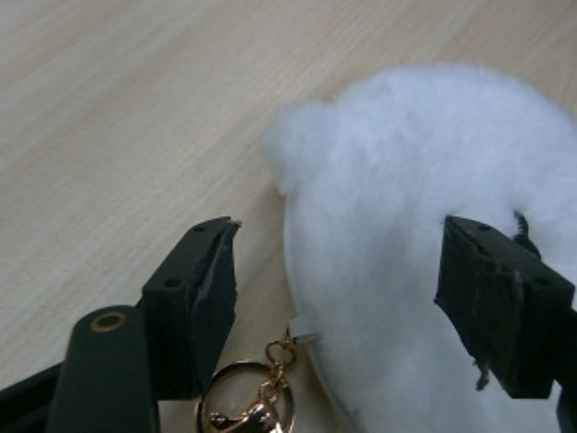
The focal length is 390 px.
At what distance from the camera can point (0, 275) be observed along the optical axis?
0.117 meters

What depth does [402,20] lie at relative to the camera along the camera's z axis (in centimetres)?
16.5

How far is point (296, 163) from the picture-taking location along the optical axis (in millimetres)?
116

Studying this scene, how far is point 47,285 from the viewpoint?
0.118 metres

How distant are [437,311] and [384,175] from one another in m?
0.043

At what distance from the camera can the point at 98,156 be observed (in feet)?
0.426

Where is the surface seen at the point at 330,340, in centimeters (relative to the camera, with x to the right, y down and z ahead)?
(1.2, 3.4, 10.7)

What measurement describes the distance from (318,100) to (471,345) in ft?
0.335

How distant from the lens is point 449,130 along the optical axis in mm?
127

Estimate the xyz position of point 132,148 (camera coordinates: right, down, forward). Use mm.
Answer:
(-52, -22, 132)

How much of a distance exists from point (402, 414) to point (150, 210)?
0.096 m

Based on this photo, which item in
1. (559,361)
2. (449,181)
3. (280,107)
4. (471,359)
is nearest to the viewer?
(559,361)

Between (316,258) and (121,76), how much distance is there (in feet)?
0.307

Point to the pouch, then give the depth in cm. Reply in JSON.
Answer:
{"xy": [430, 181], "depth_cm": 12.3}

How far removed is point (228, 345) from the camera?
122 millimetres

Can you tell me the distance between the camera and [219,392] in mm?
118

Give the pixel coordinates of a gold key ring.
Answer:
(249, 406)

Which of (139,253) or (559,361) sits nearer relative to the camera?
(559,361)

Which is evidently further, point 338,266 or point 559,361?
point 338,266
